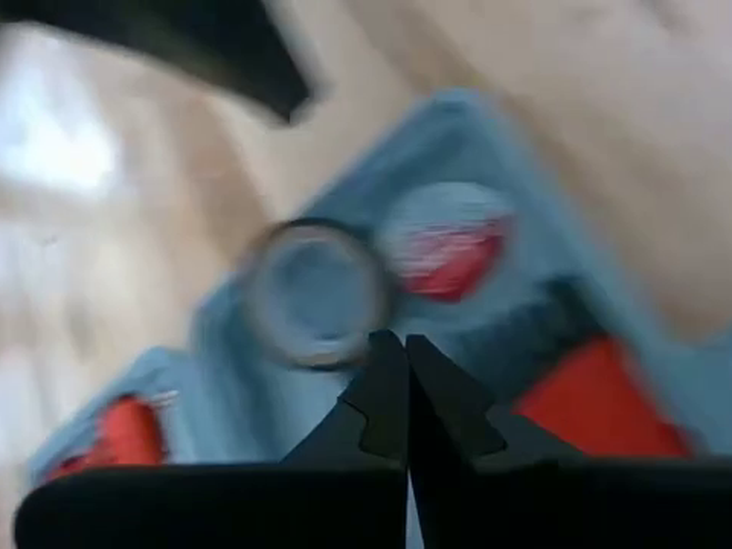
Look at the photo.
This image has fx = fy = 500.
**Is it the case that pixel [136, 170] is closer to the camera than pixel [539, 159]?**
no

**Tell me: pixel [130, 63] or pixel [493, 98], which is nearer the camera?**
pixel [493, 98]

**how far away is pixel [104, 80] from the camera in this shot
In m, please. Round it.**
around 0.28 m

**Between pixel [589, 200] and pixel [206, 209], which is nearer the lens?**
pixel [589, 200]

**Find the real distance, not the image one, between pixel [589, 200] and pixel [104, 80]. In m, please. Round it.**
around 0.27 m

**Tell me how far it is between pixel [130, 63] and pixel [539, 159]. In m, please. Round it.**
around 0.23 m

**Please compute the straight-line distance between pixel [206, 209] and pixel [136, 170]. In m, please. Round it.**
around 0.06 m

